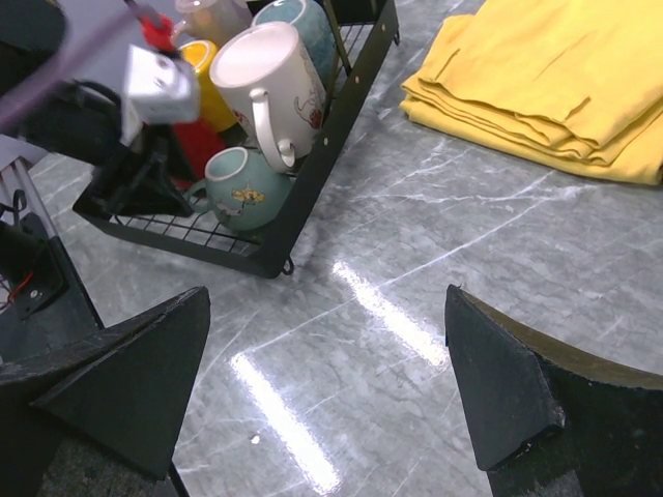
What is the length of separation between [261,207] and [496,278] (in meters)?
0.241

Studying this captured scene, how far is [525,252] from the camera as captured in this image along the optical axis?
14.32 inches

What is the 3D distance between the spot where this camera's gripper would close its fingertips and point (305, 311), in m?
0.260

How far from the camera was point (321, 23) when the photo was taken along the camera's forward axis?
47.3 centimetres

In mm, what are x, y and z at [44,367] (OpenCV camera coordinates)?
(-56, 23, 76)

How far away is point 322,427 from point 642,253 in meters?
0.303

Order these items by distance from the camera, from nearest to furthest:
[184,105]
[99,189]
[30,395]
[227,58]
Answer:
[30,395]
[184,105]
[99,189]
[227,58]

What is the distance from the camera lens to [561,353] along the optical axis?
8.4 cm

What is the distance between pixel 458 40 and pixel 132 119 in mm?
369

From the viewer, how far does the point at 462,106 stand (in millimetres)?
437

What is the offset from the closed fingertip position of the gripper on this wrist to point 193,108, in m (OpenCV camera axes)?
(-0.107, -0.125, 0.163)

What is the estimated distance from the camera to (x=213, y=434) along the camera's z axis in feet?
1.213

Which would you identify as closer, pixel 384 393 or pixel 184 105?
pixel 184 105

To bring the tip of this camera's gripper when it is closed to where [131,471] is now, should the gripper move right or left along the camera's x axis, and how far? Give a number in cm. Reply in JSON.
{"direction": "left", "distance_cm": 4.4}

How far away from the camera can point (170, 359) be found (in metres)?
0.116

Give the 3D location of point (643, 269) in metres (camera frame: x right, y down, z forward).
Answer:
(0.246, 0.019, 0.325)

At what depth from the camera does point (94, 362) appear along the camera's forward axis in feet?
0.267

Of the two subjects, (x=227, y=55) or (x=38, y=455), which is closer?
(x=38, y=455)

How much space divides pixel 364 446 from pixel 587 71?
1.351 ft

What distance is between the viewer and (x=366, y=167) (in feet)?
1.549

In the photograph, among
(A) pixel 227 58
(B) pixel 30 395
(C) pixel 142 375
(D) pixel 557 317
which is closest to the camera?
(B) pixel 30 395

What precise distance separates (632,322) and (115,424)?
0.353 metres

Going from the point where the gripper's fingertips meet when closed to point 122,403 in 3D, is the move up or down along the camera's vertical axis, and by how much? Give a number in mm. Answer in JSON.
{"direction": "down", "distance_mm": 17}

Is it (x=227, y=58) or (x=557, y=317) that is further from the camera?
(x=227, y=58)

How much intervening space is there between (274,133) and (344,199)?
105 millimetres

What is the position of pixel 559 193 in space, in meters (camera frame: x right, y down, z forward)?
(0.209, -0.051, 0.381)

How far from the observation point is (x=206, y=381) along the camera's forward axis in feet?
1.310
